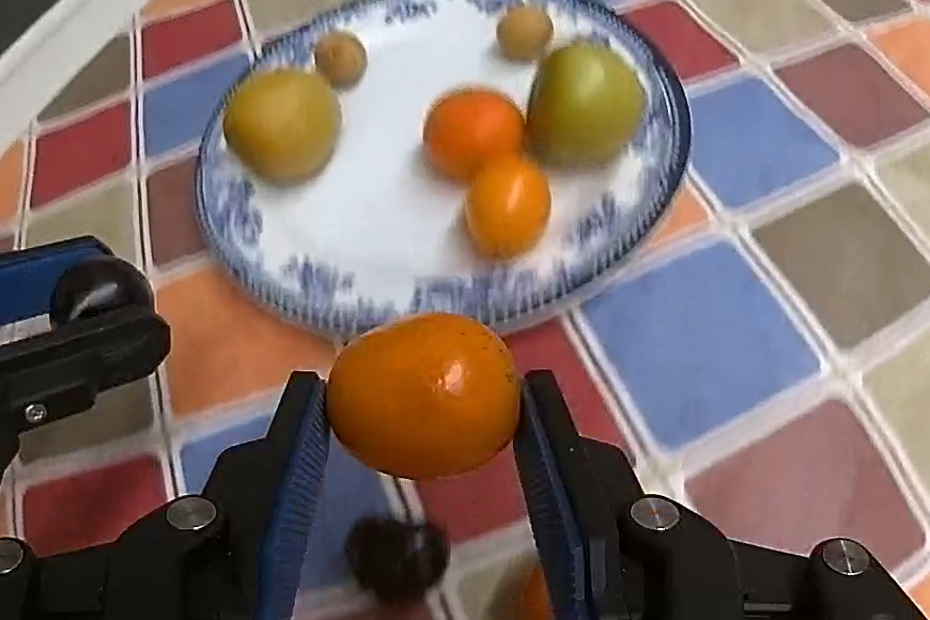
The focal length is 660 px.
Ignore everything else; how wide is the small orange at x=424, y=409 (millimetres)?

35 millimetres or so.

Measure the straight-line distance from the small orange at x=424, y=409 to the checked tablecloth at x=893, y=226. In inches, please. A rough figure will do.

Best guess: 9 inches.

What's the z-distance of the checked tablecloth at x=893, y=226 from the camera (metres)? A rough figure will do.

About 0.22 metres from the camera.

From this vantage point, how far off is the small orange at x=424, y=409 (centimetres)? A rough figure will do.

Its depth is about 11 centimetres.

